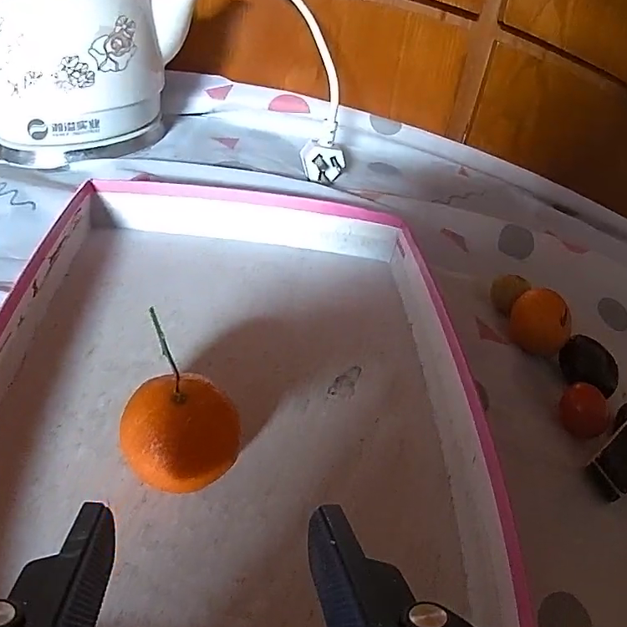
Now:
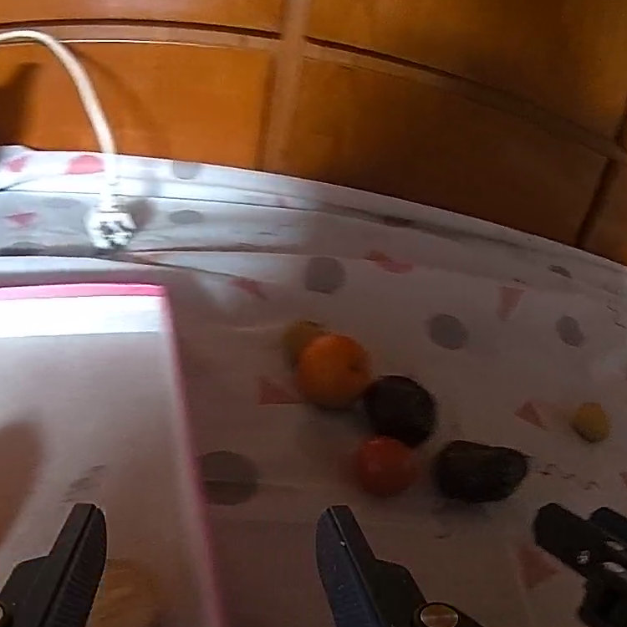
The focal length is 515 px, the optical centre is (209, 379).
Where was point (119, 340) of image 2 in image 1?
[355, 263]
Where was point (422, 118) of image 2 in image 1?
[594, 118]
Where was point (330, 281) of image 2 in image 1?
[521, 247]
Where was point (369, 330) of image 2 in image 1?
hidden
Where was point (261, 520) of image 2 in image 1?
[494, 438]
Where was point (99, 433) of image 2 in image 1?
[349, 338]
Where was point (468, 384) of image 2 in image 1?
out of view
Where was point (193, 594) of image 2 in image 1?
[449, 493]
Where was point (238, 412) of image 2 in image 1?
[464, 343]
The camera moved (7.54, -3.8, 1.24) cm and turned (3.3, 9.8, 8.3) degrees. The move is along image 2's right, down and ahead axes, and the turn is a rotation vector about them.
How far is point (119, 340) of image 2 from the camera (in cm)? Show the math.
In image 1: (355, 263)
Lens distortion: too large to triangulate
Estimated depth ≈ 29.0 cm
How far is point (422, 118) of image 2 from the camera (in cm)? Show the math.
In image 1: (594, 118)
Lens distortion: too large to triangulate
Estimated depth ≈ 42.1 cm
